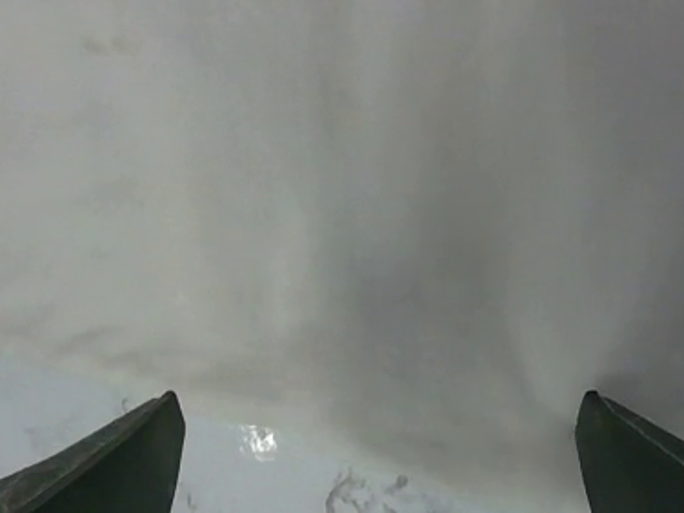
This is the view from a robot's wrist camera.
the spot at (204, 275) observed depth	186 millimetres
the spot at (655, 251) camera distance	133 millimetres
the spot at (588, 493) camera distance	140 millimetres
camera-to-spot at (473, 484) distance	164 millimetres
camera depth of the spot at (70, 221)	203 millimetres
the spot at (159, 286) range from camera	194 millimetres
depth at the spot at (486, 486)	163 millimetres
